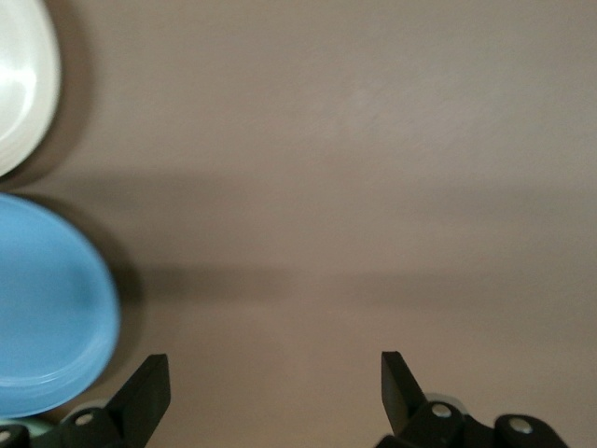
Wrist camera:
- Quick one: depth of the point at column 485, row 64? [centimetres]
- 30.4 cm
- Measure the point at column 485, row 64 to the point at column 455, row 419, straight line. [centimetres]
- 30.2 cm
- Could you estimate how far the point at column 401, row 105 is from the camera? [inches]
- 12.1 in
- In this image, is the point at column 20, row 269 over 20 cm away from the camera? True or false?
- true
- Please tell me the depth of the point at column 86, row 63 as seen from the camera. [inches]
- 11.0 in
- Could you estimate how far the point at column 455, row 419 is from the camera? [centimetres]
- 9.9 cm
